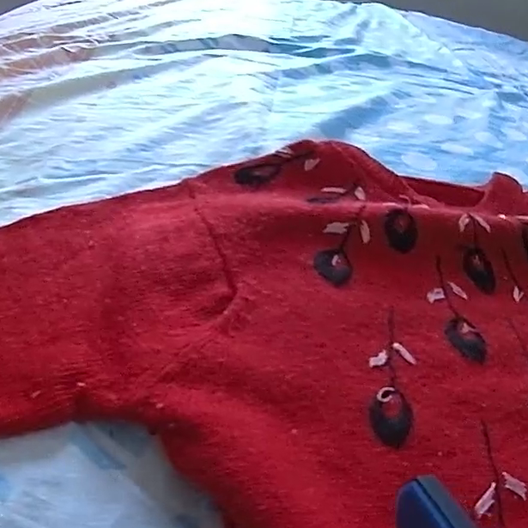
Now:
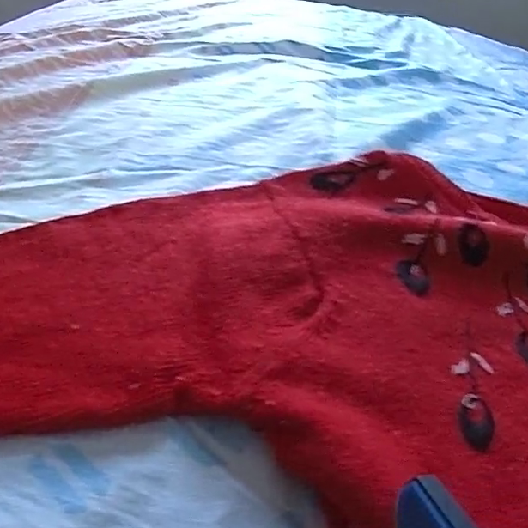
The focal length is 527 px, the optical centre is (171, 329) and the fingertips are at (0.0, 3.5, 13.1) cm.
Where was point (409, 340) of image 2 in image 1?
[320, 334]
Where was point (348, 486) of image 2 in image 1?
[230, 489]
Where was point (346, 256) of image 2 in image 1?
[262, 250]
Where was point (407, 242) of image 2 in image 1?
[329, 232]
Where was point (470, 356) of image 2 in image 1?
[391, 347]
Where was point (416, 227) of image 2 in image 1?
[339, 216]
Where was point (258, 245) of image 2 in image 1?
[172, 245]
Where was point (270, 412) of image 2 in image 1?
[160, 415]
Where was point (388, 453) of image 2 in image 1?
[281, 454]
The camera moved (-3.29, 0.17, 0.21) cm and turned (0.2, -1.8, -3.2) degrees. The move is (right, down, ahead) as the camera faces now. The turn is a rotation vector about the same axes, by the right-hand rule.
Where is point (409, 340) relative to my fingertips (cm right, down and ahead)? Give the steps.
Same point in image 1: (320, 334)
Lens distortion: too large to triangulate
Depth ≈ 20.9 cm
Right of the camera ≈ 10.2 cm
Down from the camera ≈ 0.5 cm
Offset = (right, down, depth) − fingertips = (10.2, 0.5, 20.9) − (0.0, 3.5, 13.1) = (10.2, -3.0, 7.8) cm
Would closing now pinch that exact spot? no
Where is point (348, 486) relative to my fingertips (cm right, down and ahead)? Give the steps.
Same point in image 1: (230, 489)
Lens distortion: too large to triangulate
Depth ≈ 14.9 cm
Right of the camera ≈ 5.4 cm
Down from the camera ≈ 4.8 cm
Offset = (right, down, depth) − fingertips = (5.4, 4.8, 14.9) − (0.0, 3.5, 13.1) = (5.4, 1.3, 1.8) cm
Would closing now pinch that exact spot? no
